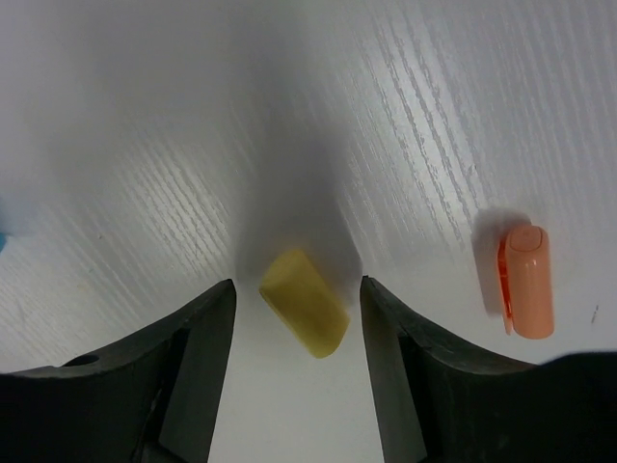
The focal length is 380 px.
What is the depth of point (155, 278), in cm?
16.0
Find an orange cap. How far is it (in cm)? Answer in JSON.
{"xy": [523, 262], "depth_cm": 13.4}
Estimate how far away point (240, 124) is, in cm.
13.2
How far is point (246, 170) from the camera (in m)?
0.139
